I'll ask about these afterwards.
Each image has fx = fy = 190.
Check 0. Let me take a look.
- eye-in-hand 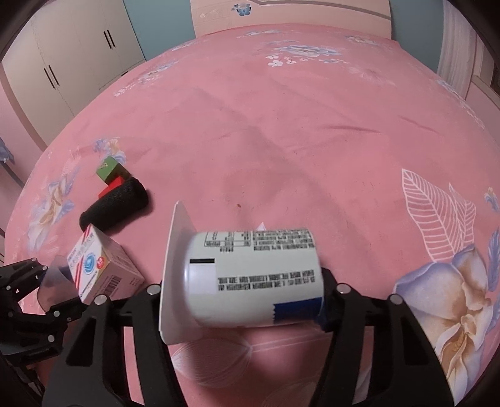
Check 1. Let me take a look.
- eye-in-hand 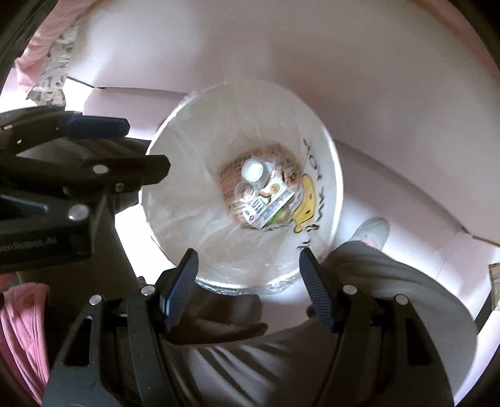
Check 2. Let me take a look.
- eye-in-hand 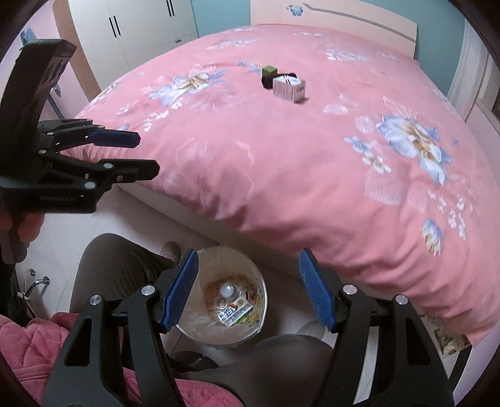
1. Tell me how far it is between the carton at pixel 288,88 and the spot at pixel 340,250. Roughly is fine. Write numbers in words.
Thirty-one centimetres.
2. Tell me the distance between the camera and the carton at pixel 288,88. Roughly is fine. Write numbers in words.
Thirty-three centimetres.
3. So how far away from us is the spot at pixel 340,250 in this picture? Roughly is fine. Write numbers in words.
Twenty centimetres.
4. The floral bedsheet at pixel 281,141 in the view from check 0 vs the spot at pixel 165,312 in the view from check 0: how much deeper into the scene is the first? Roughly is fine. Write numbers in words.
Thirteen centimetres.
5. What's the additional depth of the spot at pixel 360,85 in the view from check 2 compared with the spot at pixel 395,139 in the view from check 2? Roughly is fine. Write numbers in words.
Thirteen centimetres.
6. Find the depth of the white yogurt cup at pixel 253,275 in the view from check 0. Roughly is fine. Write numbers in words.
Seven centimetres.
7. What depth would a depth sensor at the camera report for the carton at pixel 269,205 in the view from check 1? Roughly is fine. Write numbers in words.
Forty-three centimetres.
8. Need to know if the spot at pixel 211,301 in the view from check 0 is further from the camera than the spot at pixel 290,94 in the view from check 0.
No.
